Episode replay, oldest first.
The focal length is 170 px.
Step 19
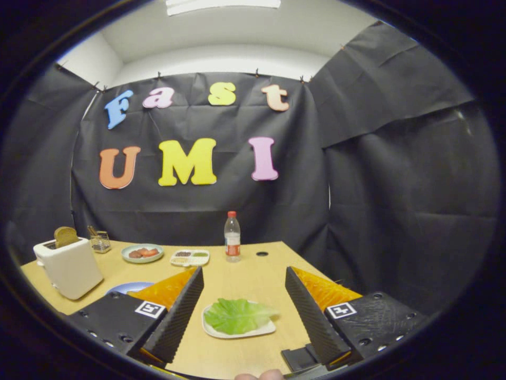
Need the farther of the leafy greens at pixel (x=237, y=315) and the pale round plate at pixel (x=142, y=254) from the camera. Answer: The pale round plate
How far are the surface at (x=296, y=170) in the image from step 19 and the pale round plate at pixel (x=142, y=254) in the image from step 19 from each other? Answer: ~102.8 cm
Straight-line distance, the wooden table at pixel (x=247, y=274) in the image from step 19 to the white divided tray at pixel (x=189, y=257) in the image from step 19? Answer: ~27.2 cm
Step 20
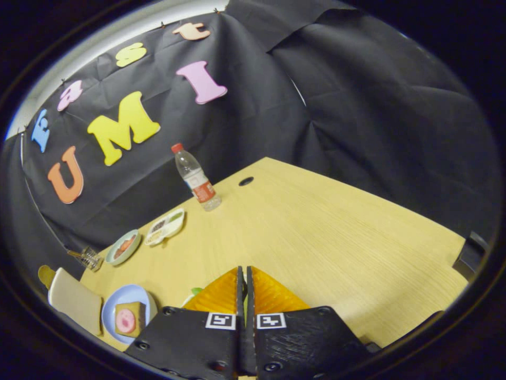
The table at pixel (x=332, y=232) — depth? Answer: ~24.0 cm
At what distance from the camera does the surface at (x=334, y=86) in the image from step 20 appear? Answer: ~50.9 cm
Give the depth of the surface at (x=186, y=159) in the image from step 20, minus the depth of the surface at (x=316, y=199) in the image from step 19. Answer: -60.6 cm
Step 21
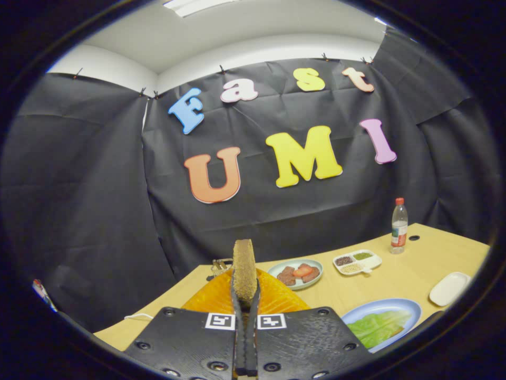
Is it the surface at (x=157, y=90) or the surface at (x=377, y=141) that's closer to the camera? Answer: The surface at (x=377, y=141)
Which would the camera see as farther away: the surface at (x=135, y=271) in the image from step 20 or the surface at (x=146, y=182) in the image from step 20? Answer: The surface at (x=146, y=182) in the image from step 20
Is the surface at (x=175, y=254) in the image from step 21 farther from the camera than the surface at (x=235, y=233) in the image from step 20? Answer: Yes
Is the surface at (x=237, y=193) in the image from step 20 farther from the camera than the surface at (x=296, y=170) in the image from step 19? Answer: No
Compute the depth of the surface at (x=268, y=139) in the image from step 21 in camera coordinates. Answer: ~87.5 cm
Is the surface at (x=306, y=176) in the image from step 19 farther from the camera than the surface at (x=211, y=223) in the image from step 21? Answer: Yes
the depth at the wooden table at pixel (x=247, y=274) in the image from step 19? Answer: ~50.6 cm
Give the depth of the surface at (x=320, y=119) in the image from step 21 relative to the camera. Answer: ~83.5 cm
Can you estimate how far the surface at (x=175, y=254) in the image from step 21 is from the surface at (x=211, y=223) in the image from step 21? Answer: ~31.0 cm
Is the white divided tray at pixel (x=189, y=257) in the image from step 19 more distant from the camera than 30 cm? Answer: Yes
